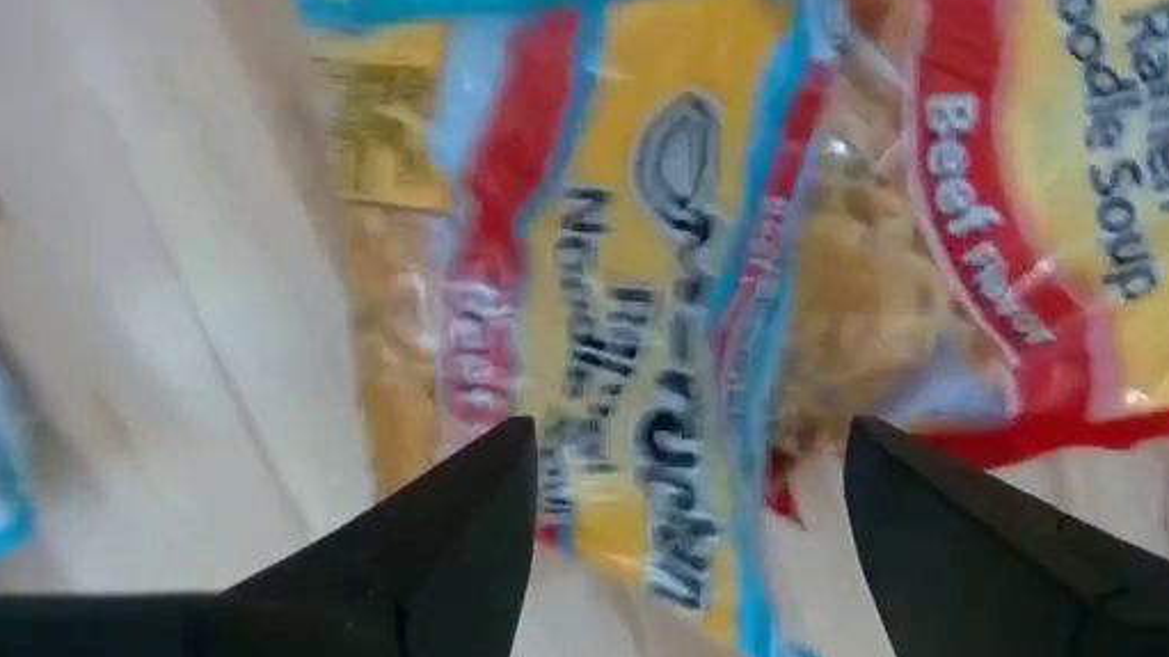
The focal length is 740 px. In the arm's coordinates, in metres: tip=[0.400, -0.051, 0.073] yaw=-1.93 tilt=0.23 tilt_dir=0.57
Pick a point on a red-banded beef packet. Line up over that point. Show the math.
Red-banded beef packet: at (1124, 207)
Going straight down, the gripper lands at: (710, 401)
Gap right in the image ≈ 0.071 m
Gap up in the image ≈ 0.034 m
Image right, in the arm's axes = (cos(yaw), sin(yaw)) = (cos(-1.93), sin(-1.93)) = (-0.352, -0.936)
Image up, in the arm's axes = (-sin(yaw), cos(yaw)) = (0.936, -0.352)
Move = gap right * image right + gap up * image up = 0.071 * (-0.352, -0.936) + 0.034 * (0.936, -0.352) = (0.007, -0.078) m
New position = tip + move = (0.400, -0.051) + (0.007, -0.078) = (0.407, -0.129) m
Distance to move = sqrt(0.007^2 + (-0.078)^2) = 0.078 m
Lined up already (within 0.02 m)? 0.078 >= 0.02, so no
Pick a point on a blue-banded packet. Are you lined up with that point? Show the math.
Blue-banded packet: at (641, 301)
Going straight down, the gripper lands at: (710, 401)
Gap right in the image ≈ -0.013 m
Gap up in the image ≈ 0.018 m
Image right, in the arm's axes = (cos(yaw), sin(yaw)) = (cos(-1.93), sin(-1.93)) = (-0.352, -0.936)
Image up, in the arm's axes = (-sin(yaw), cos(yaw)) = (0.936, -0.352)
Move = gap right * image right + gap up * image up = -0.013 * (-0.352, -0.936) + 0.018 * (0.936, -0.352) = (0.021, 0.006) m
New position = tip + move = (0.400, -0.051) + (0.021, 0.006) = (0.421, -0.045) m
Distance to move = sqrt(0.021^2 + 0.006^2) = 0.022 m
Lined up (within 0.02 m)? 0.022 >= 0.02, so no
